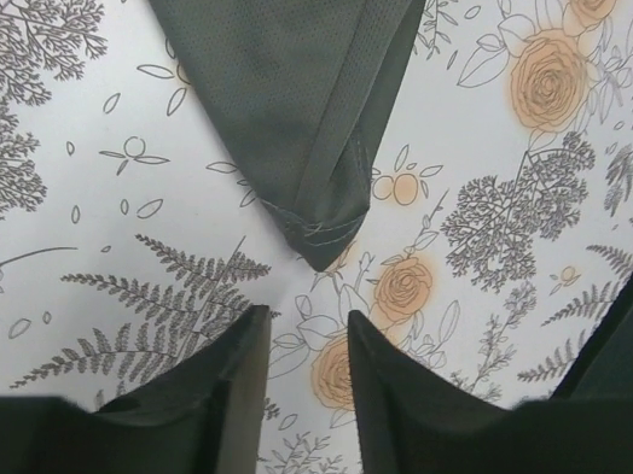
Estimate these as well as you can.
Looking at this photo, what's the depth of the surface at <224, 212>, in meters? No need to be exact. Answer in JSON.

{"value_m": 0.17}

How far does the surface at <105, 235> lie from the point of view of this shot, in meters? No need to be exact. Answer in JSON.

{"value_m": 0.16}

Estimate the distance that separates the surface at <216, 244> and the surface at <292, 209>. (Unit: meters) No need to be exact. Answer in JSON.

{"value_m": 0.03}

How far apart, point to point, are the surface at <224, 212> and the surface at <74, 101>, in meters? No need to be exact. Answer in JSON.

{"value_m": 0.06}

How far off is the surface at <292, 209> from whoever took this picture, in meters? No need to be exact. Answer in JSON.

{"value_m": 0.16}

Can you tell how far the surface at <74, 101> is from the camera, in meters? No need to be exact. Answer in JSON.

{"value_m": 0.15}

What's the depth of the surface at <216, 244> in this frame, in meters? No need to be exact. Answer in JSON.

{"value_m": 0.17}

